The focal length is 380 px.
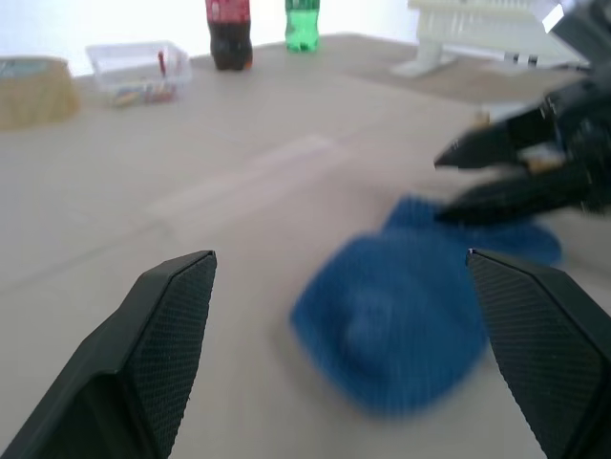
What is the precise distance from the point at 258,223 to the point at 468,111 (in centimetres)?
30.9

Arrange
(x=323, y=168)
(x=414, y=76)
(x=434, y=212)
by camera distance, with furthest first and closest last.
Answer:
(x=414, y=76), (x=323, y=168), (x=434, y=212)

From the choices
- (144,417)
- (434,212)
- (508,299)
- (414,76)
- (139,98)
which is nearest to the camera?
(144,417)

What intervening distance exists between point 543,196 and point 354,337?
121 millimetres

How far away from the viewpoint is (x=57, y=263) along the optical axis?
0.687 ft

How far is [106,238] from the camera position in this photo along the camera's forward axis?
228 mm

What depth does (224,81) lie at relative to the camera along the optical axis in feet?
1.703

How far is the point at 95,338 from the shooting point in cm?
6.3

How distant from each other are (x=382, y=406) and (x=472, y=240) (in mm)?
113

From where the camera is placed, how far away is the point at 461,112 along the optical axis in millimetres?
418

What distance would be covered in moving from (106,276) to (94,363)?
161mm

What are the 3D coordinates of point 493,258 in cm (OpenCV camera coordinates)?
(4.6, 0.7, 9.2)

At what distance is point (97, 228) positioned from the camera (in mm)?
237

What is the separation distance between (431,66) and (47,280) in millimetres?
586

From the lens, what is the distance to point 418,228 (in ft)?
0.703

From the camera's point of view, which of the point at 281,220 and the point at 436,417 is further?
the point at 281,220

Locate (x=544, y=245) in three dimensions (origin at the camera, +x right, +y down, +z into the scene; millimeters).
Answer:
(130, 7, 204)

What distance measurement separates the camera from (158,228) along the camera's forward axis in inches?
9.31

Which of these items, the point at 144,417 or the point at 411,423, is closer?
the point at 144,417

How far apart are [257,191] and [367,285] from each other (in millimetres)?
135

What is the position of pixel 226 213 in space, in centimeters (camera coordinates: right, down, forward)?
(-5.4, -1.2, 24.9)

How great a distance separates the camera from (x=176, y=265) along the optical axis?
85mm

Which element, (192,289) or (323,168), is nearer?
(192,289)
